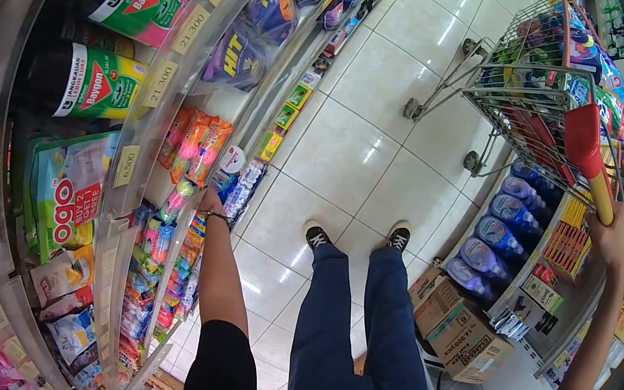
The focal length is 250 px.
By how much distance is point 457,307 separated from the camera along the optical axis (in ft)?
2.771

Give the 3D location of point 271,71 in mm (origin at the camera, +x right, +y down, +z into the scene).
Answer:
(-80, -243, 440)

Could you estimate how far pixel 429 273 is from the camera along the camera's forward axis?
45.54 inches

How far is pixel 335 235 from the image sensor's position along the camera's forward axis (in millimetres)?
1179

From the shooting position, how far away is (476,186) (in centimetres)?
112.7

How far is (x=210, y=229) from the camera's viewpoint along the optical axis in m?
0.514

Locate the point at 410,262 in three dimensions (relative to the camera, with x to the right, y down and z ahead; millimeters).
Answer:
(519, 366, 1205)

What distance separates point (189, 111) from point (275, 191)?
0.748m

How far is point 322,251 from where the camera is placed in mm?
1175

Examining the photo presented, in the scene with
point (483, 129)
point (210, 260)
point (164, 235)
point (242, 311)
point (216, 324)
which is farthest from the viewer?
point (483, 129)

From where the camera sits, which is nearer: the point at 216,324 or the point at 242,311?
the point at 216,324

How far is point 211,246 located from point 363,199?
2.760 feet

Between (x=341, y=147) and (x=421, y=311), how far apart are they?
0.902m

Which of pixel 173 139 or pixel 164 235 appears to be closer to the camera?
pixel 173 139

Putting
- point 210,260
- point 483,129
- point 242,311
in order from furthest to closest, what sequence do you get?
1. point 483,129
2. point 210,260
3. point 242,311

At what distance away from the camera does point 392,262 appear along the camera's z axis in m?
1.054

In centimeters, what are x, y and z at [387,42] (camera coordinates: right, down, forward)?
(35.6, -72.0, 96.8)

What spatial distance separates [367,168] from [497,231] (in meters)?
0.699

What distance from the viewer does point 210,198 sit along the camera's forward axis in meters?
0.612

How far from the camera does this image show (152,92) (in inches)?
7.57

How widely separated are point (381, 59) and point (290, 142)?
583 mm

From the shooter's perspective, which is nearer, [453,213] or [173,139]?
[173,139]

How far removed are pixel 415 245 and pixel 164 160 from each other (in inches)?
46.18
